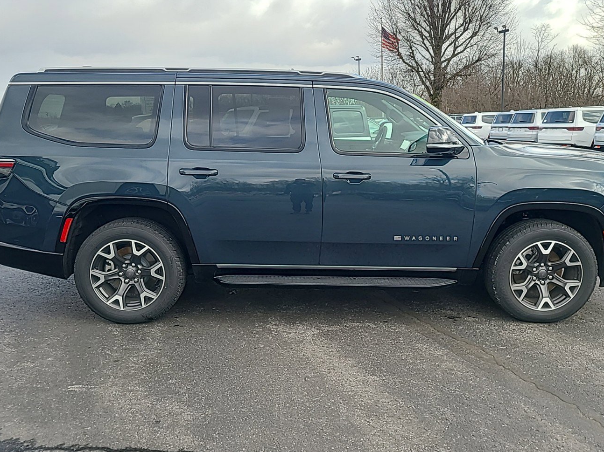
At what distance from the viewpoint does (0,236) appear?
4545mm

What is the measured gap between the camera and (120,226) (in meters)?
4.44

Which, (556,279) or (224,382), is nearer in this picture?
(224,382)

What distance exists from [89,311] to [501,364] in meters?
3.21

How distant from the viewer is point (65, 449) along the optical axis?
2.84 m

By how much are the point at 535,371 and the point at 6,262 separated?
12.9 feet

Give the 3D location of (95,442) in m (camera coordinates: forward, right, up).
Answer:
(2.91, -1.01, -1.06)

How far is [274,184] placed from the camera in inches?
170

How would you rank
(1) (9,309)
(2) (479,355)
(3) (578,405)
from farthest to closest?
(1) (9,309), (2) (479,355), (3) (578,405)

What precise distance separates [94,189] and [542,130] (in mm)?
22380

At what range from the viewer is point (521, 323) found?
4.57 meters

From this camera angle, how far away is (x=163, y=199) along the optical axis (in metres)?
4.35

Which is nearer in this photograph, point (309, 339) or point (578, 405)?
point (578, 405)

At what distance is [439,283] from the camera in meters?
4.44

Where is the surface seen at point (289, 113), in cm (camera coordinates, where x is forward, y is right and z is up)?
(444, -9, 85)

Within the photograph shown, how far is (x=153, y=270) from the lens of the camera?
14.7 feet

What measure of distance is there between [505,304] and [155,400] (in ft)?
8.82

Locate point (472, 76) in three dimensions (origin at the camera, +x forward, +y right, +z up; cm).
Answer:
(3854, 1116, 982)

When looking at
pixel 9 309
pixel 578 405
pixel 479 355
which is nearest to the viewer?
pixel 578 405

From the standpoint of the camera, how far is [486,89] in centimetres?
4469

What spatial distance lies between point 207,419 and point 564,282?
2.89 m

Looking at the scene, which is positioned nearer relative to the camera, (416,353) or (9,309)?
(416,353)

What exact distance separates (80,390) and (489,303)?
10.9 ft
